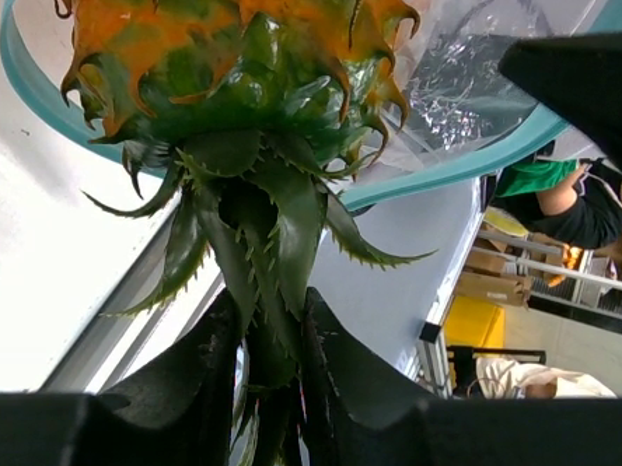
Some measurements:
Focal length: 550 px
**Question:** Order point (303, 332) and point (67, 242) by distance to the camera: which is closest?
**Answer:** Point (303, 332).

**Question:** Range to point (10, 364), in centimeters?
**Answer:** 21.9 cm.

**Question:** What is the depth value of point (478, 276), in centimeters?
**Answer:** 422.6 cm.

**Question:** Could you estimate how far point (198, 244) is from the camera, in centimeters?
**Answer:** 12.9 cm.

